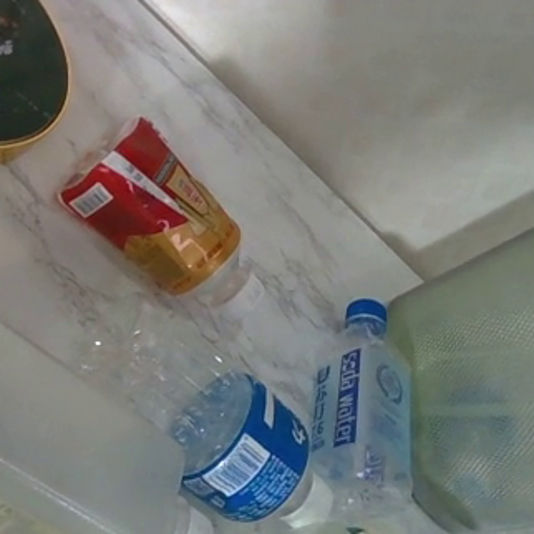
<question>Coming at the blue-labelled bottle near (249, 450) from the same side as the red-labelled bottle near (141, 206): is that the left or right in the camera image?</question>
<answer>Left</answer>
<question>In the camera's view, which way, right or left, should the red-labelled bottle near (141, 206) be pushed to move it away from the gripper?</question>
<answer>Left</answer>
